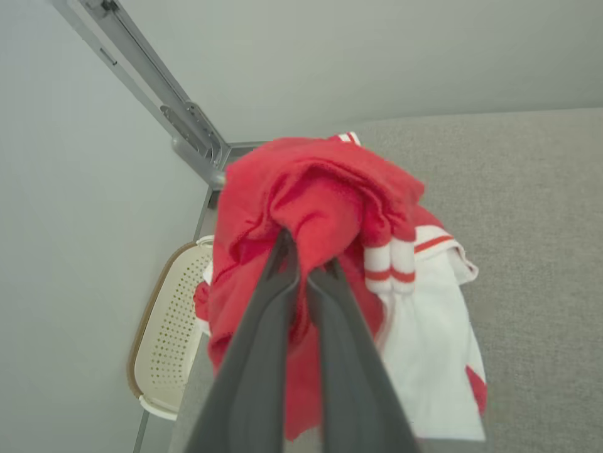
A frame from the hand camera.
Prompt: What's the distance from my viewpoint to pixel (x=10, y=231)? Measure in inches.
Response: The distance between the lens and pixel (x=10, y=231) is 15.4in.

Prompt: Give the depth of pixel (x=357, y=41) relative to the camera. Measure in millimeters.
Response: Pixel (x=357, y=41) appears at a camera distance of 549mm.

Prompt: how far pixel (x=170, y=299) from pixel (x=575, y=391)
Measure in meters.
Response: The Euclidean distance from pixel (x=170, y=299) to pixel (x=575, y=391) measures 0.640m.

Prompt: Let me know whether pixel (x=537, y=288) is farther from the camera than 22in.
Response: No.

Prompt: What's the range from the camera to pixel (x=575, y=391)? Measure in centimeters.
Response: The range from the camera to pixel (x=575, y=391) is 20.5cm.

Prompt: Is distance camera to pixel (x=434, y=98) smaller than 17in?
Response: No.

